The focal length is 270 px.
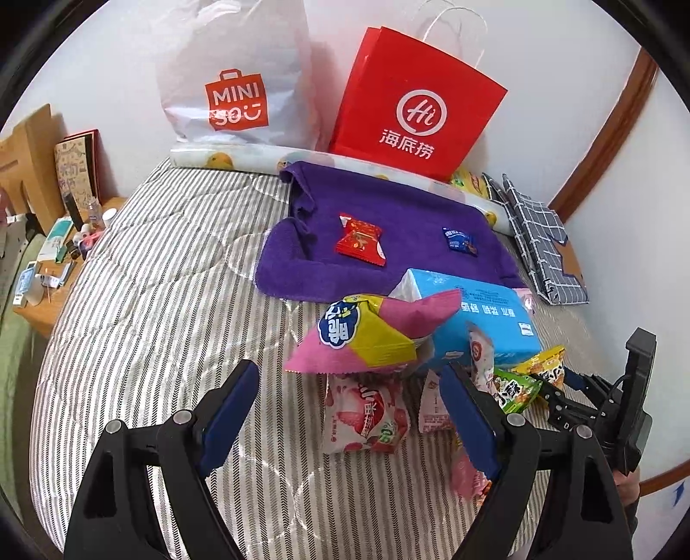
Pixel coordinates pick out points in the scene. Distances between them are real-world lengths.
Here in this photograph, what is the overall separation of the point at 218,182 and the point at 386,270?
0.264 metres

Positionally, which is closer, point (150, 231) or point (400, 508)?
point (400, 508)

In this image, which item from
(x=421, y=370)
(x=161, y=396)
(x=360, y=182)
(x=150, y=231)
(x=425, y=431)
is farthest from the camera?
(x=360, y=182)

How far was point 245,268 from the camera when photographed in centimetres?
24.9

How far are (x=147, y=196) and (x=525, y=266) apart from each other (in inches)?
25.63

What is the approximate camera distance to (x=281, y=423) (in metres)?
0.170

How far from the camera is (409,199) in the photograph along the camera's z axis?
15.93 inches

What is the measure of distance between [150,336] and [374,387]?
18.8cm

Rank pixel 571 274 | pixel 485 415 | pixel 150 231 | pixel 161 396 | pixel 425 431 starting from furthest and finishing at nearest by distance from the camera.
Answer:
pixel 571 274 → pixel 150 231 → pixel 425 431 → pixel 161 396 → pixel 485 415

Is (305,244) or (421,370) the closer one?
(421,370)

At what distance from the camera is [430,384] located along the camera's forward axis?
205mm

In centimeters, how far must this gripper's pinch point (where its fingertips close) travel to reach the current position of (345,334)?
4.1

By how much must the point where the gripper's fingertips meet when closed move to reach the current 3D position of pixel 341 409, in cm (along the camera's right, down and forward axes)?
(-0.6, 4.6, 4.2)

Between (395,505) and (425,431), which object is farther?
(425,431)

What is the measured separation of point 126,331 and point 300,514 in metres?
0.201

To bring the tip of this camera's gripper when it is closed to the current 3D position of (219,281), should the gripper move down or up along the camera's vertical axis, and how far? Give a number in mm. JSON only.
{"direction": "up", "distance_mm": 46}

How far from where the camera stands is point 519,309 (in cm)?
24.8

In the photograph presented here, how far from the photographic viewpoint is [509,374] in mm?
211

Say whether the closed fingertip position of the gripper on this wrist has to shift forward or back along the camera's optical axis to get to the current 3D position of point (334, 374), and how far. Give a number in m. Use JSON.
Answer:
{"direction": "forward", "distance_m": 0.055}

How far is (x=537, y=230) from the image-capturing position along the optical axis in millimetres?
492

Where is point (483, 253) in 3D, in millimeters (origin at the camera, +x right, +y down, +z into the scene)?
(218, -65, 392)

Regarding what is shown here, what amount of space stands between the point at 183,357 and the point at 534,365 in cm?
35.2

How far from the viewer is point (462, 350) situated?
0.191 metres

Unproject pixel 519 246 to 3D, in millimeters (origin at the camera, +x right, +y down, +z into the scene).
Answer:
(344, -95, 453)

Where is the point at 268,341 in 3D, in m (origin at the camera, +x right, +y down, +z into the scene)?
(-0.068, 0.040, 0.210)

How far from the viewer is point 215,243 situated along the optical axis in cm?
25.7

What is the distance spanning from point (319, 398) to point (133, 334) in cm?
16.8
